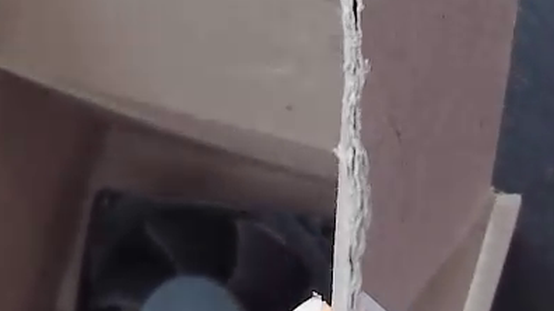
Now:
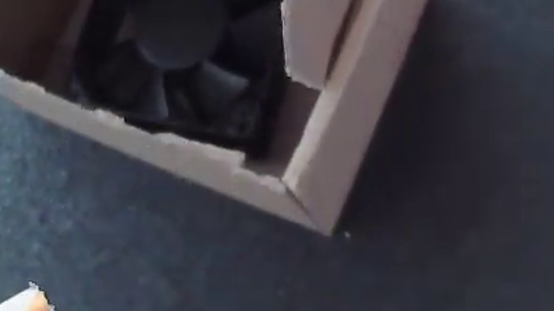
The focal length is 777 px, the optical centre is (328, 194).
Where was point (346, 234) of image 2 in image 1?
out of view
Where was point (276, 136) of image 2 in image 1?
out of view
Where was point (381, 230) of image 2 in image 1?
out of view
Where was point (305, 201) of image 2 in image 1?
out of view
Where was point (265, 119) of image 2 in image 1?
out of view
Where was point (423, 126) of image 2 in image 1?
out of view
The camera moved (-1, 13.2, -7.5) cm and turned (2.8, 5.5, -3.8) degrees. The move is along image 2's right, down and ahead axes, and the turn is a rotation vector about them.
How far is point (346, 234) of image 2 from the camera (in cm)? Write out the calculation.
Same point in image 1: out of view, so can't triangulate
Depth by eye ≈ 32.8 cm
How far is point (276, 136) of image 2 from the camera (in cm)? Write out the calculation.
Same point in image 1: out of view, so can't triangulate
Depth by eye ≈ 34.0 cm
